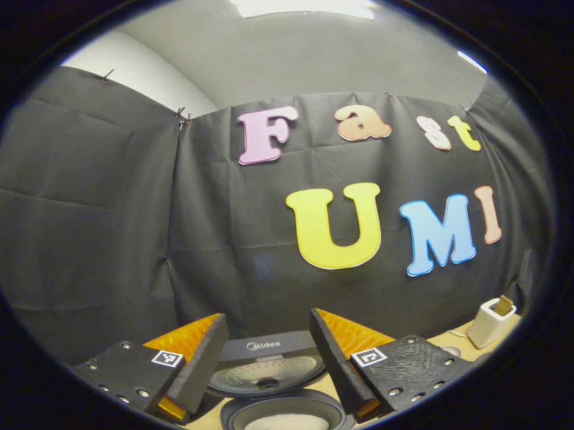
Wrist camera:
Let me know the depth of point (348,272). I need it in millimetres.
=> 609 mm.
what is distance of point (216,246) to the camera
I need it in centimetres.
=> 71.2 cm.
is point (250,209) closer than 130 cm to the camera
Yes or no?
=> Yes.
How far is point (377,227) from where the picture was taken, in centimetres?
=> 62.0 cm.
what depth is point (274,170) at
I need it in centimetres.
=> 77.2 cm.
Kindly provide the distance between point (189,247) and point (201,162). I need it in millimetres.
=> 483 mm.
